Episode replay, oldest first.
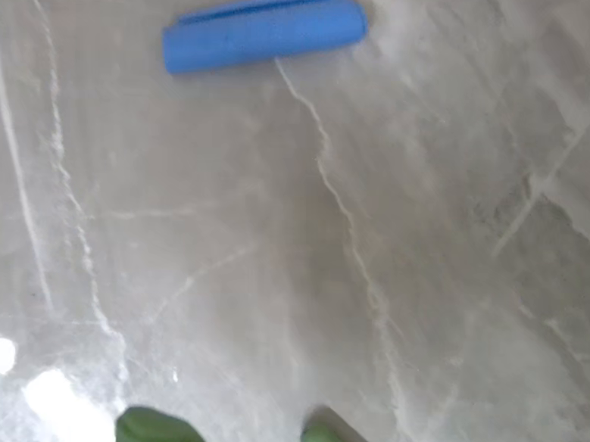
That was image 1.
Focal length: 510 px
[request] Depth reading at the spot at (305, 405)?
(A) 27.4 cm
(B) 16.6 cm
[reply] (B) 16.6 cm
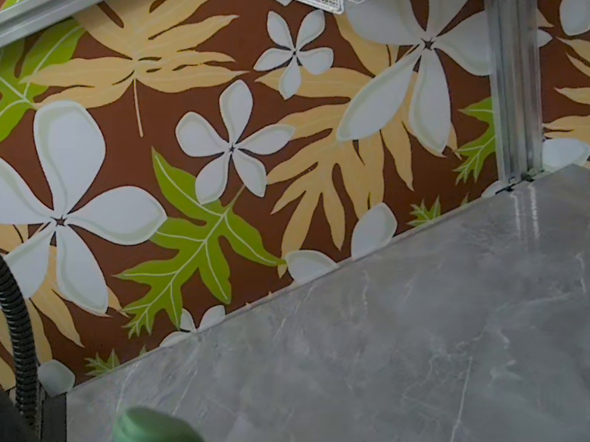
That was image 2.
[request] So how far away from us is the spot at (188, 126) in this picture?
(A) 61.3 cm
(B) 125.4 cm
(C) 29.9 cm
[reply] (A) 61.3 cm
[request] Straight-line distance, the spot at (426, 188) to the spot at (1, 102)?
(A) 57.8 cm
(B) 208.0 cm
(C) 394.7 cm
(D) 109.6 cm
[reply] (A) 57.8 cm
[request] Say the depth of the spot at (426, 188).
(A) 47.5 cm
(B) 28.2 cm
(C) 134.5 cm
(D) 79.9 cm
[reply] (D) 79.9 cm
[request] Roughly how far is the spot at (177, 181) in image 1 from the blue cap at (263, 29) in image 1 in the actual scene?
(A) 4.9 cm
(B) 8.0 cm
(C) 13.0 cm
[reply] (A) 4.9 cm
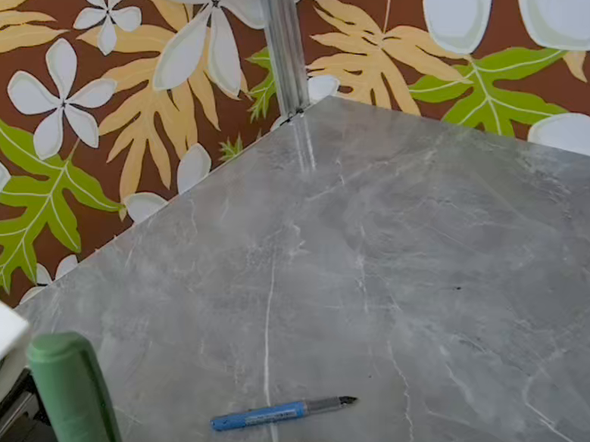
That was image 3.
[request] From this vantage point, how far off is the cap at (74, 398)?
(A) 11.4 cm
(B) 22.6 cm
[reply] (A) 11.4 cm
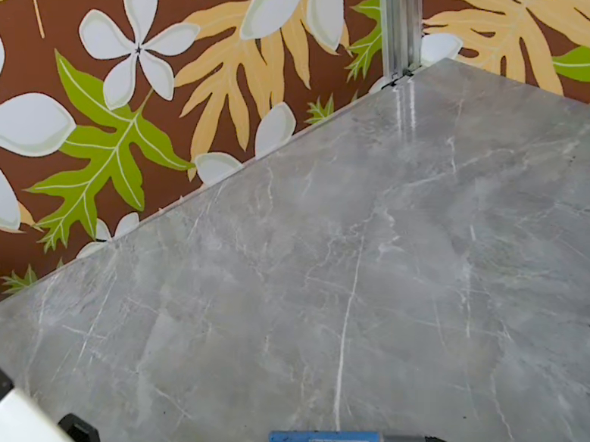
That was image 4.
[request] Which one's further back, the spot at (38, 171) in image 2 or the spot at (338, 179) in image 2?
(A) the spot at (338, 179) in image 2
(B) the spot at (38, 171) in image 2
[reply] (A) the spot at (338, 179) in image 2
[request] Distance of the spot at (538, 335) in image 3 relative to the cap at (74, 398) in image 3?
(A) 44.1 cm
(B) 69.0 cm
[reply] (A) 44.1 cm
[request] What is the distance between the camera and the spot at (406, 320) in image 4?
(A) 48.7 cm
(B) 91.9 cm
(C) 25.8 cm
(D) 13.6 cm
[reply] (A) 48.7 cm
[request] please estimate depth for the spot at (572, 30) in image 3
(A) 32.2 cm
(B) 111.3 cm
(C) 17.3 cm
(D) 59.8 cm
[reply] (D) 59.8 cm
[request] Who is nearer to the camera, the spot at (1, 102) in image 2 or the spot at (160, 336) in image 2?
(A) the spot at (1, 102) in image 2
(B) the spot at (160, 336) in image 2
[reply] (A) the spot at (1, 102) in image 2
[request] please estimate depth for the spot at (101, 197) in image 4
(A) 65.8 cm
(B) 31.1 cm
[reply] (A) 65.8 cm
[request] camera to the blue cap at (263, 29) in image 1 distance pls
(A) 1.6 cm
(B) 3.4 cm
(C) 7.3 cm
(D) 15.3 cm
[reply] (D) 15.3 cm
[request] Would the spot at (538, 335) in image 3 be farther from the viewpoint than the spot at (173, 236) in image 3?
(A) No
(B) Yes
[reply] (A) No
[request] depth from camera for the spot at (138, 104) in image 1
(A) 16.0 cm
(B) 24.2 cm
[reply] (A) 16.0 cm
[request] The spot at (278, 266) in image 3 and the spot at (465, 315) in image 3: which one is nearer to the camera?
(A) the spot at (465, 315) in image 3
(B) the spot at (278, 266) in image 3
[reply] (A) the spot at (465, 315) in image 3
